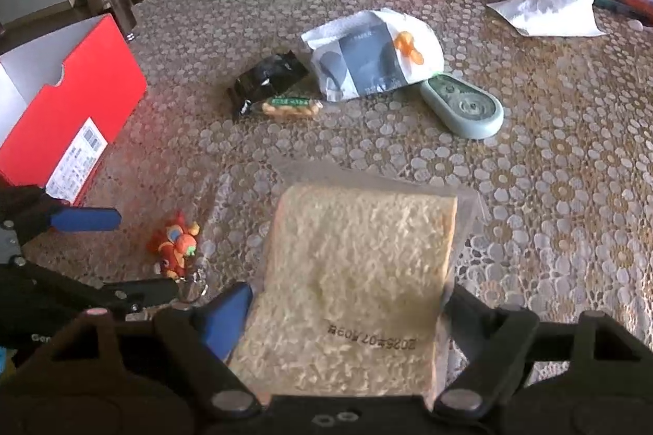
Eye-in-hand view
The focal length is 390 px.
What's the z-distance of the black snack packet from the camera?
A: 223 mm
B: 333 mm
B

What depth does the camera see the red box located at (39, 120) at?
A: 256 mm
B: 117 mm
A

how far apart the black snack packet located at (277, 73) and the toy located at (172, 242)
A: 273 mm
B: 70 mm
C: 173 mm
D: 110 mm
C

